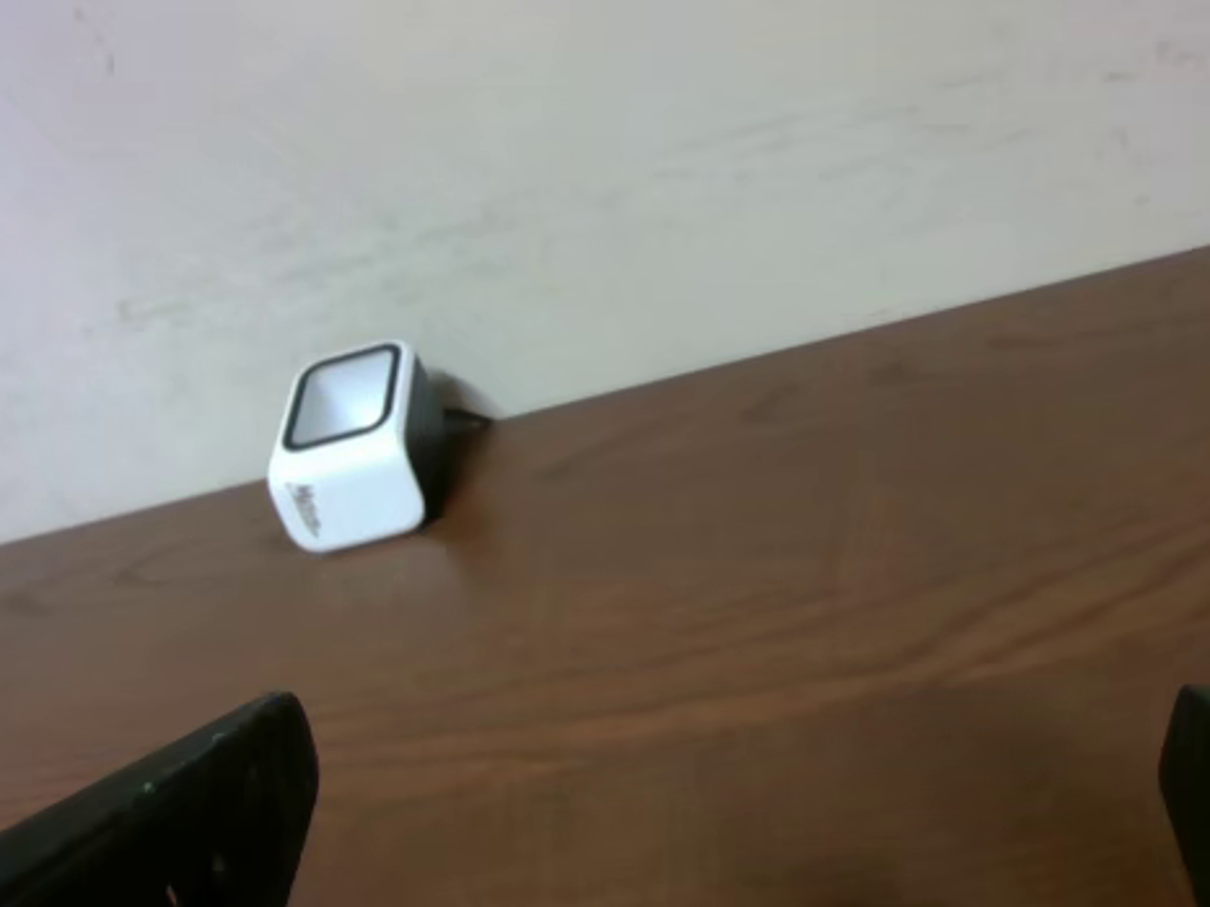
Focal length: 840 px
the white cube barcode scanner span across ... 0.109 m
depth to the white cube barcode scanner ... 0.479 m
